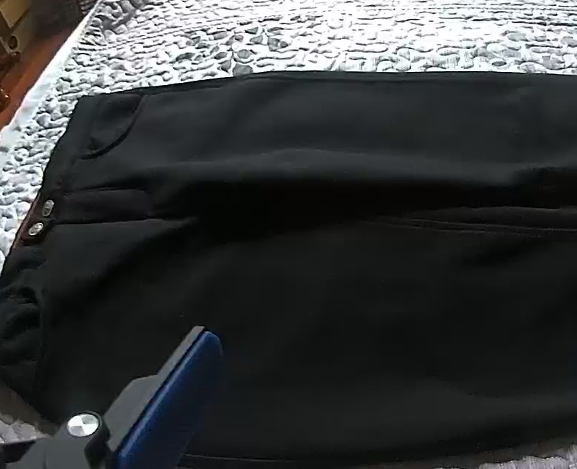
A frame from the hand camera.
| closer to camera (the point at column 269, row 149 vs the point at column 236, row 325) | point at column 236, row 325 |
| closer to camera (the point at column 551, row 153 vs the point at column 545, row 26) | point at column 551, row 153 |
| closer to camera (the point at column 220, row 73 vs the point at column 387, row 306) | point at column 387, row 306 |
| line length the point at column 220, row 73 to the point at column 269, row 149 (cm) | 16.2 |
